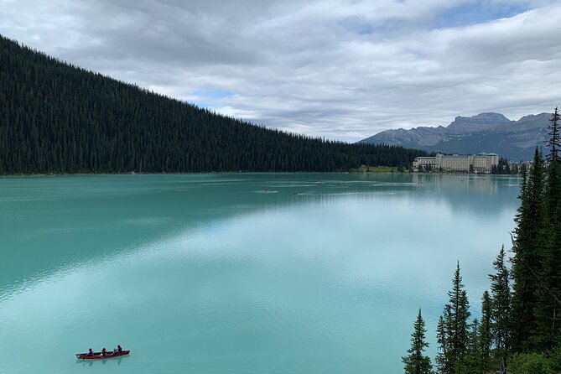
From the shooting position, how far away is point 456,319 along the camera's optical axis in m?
19.0

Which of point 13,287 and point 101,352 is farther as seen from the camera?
point 13,287

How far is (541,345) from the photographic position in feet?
63.5

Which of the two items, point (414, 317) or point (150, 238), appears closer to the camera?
point (414, 317)

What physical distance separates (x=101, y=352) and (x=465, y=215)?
240 ft

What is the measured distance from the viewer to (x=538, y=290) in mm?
20875

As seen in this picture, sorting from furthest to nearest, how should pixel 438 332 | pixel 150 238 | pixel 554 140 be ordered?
pixel 150 238
pixel 554 140
pixel 438 332

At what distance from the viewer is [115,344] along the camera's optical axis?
859 inches

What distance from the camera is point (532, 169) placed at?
97.0 feet

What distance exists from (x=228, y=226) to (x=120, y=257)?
68.8ft

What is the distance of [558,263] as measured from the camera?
69.7 feet

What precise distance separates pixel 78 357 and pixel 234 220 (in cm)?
4625

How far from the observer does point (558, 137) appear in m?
30.7

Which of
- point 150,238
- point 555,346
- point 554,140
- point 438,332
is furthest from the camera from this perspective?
point 150,238

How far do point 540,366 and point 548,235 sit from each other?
13223mm

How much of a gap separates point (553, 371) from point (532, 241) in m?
14.2

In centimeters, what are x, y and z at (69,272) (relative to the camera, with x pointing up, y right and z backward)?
(-777, -1911, -3516)

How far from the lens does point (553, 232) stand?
900 inches

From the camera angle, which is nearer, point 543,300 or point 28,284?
point 543,300

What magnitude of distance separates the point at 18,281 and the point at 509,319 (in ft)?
119

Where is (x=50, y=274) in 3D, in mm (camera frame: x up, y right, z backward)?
(-7776, -20388, -34500)

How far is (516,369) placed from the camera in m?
14.6

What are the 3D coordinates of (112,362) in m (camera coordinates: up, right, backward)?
(-9.01, -8.60, -19.94)
